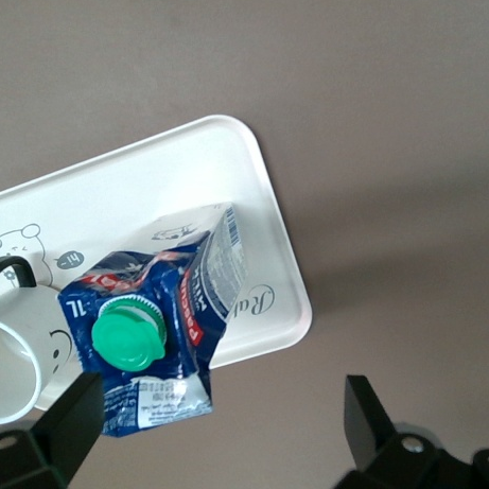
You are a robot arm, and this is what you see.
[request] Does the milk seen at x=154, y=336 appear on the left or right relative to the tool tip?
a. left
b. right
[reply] a. left
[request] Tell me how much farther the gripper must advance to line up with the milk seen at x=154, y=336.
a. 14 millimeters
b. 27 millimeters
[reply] a. 14 millimeters
